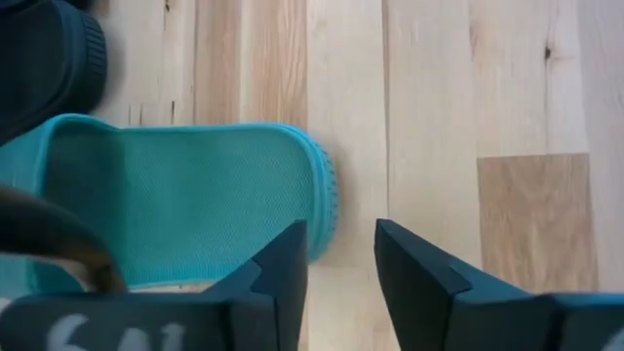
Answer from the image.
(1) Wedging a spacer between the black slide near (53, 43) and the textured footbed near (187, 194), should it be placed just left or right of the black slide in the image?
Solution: Right.
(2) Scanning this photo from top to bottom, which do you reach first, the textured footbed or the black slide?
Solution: The black slide.
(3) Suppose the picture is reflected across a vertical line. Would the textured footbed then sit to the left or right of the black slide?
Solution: Left.
